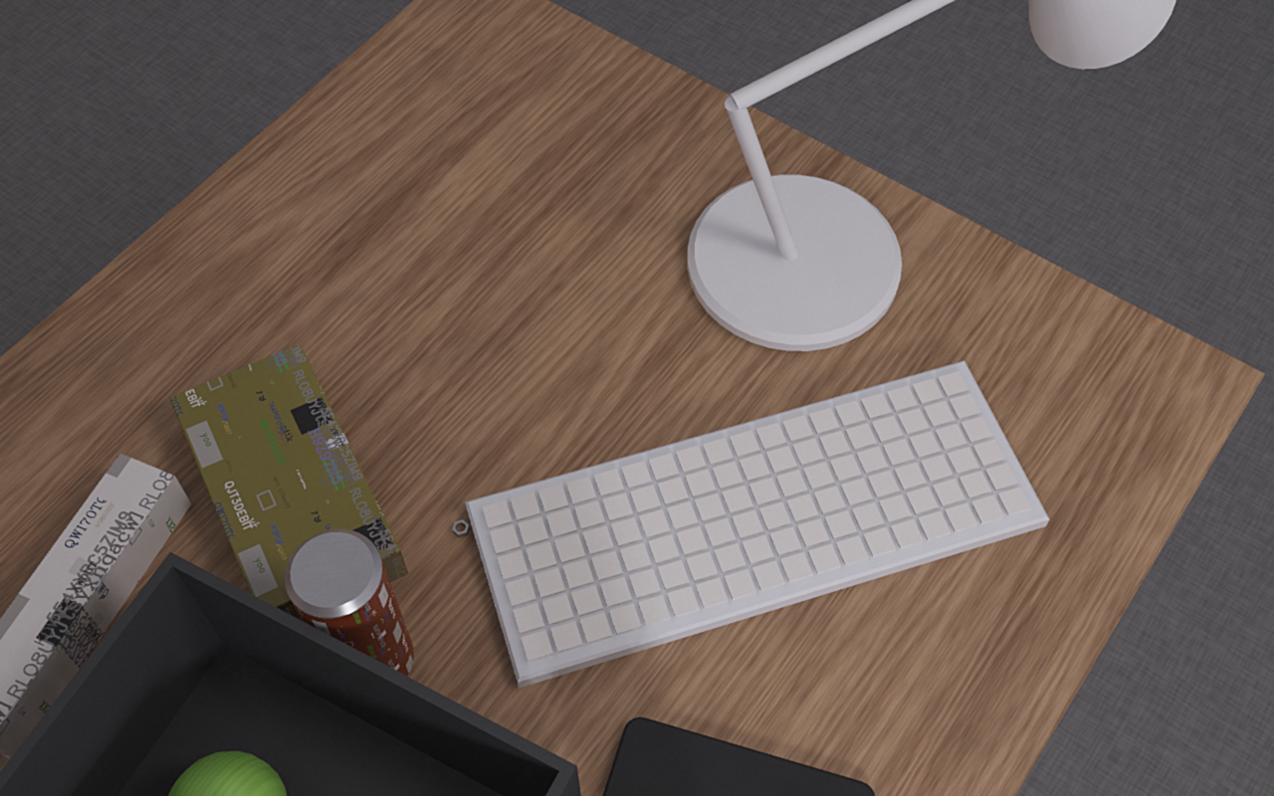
viewer distance to the surface at (922,63):
239.7 cm.
distance between the keyboard at pixel (747,520) and the box at pixel (279,469):
30.5 cm.
farther from lens, the can at pixel (349,596) or the surface at (724,571):
The surface at (724,571).
real distance the surface at (922,63) to the can at pixel (349,596):
188.6 cm.
the keyboard at pixel (747,520) depth from viewpoint:
91.1 cm.
greater camera distance (the surface at (25,700), the surface at (1003,323)):
The surface at (1003,323).
Euclidean distance the surface at (493,416) to the surface at (1003,323):
37.1 cm.
the box at pixel (279,469) depth from viewpoint:
91.1 cm.
